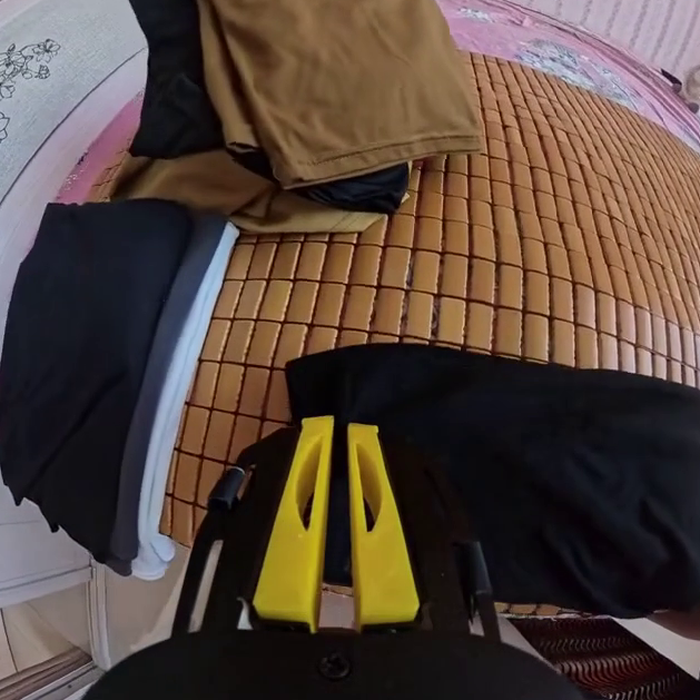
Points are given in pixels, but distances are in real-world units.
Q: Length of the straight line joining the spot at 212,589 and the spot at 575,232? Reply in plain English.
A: It comes to 38.4 cm.
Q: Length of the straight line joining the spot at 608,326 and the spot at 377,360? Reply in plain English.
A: It comes to 21.3 cm.
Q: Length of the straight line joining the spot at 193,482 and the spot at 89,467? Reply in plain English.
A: It comes to 9.5 cm.
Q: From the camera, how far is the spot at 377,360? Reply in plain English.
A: 22.9 cm.
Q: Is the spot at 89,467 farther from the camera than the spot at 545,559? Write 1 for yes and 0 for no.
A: 1
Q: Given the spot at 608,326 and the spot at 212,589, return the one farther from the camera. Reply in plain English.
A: The spot at 608,326 is farther.
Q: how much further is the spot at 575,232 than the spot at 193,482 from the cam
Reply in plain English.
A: About 4.7 cm.
